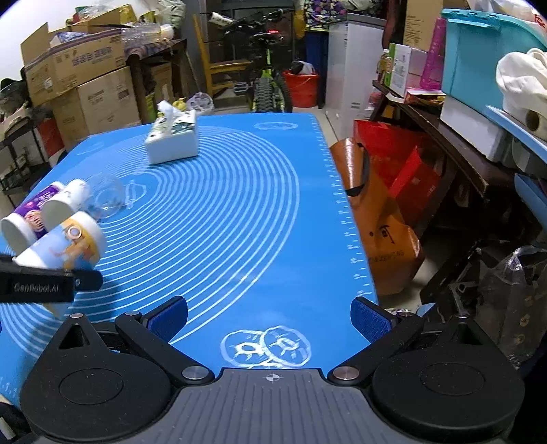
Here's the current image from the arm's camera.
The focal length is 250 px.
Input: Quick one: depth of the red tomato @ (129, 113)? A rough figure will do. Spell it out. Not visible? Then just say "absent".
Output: absent
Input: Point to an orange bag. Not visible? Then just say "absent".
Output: (375, 225)
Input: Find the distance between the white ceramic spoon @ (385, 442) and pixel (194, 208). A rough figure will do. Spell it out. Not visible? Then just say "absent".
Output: absent
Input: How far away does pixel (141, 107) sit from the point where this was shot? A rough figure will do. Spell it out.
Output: one hundred seventeen centimetres
